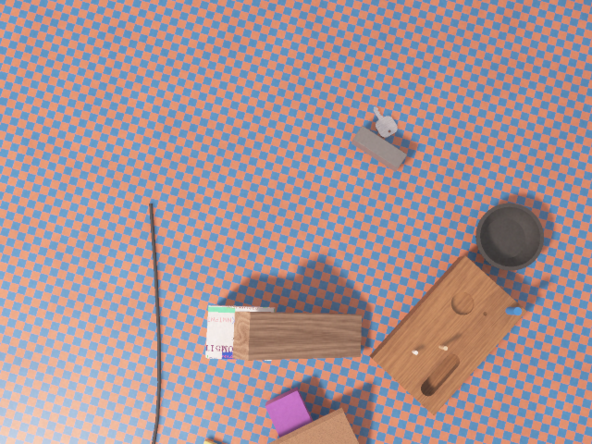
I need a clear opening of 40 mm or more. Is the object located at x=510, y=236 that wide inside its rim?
Yes.

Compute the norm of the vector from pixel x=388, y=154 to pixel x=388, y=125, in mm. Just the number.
52

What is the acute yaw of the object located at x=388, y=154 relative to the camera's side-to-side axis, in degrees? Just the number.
34

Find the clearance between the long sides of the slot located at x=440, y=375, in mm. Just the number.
18

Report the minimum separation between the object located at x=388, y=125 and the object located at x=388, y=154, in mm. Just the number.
8

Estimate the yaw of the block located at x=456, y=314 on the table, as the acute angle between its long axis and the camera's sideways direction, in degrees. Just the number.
47

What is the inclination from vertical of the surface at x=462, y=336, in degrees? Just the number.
90

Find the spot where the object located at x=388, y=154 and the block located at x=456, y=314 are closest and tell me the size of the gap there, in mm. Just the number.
140

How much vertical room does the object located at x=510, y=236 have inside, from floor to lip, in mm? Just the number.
24

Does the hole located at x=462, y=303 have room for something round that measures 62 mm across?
No.

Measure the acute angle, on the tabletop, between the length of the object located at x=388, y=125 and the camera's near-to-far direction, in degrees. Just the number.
30

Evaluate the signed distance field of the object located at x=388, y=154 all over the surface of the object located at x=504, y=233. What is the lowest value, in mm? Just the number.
124

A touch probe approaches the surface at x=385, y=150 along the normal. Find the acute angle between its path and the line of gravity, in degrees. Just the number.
0

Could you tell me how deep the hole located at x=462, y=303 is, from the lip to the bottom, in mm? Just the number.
6

